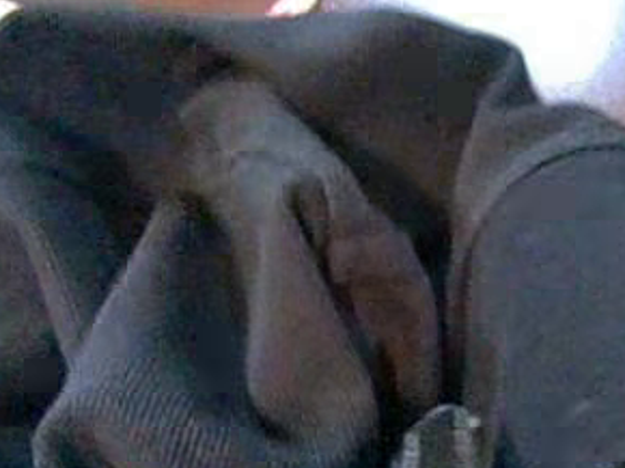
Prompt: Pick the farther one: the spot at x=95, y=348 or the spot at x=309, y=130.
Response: the spot at x=309, y=130

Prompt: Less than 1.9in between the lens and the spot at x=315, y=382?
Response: no

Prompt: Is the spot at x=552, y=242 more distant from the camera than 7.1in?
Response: no

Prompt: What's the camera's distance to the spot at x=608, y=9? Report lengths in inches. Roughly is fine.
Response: 11in

